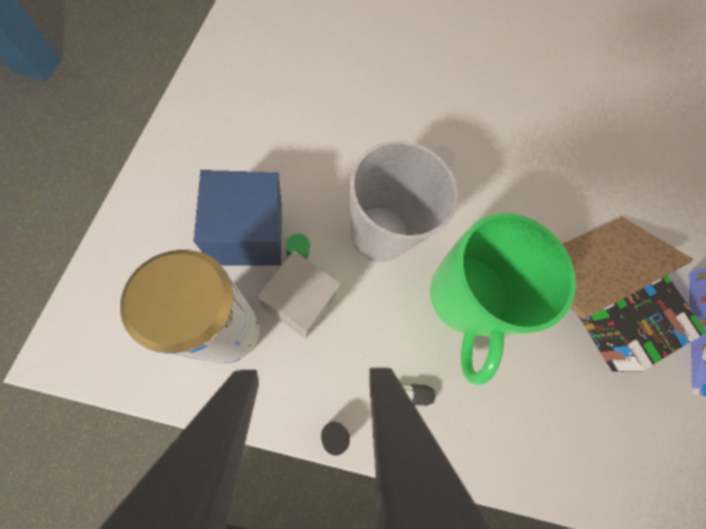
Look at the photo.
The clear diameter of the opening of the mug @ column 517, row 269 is 85 millimeters.
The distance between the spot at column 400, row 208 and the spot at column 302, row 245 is 103 millimeters.
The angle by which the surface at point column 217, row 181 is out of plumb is 90°.
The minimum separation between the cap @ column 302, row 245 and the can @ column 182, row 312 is 55 millimeters.
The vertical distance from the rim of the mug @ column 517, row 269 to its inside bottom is 77 millimeters.
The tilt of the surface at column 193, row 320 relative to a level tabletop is 0°.
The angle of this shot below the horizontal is 70°.
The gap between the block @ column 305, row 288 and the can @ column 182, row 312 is 8 millimeters.
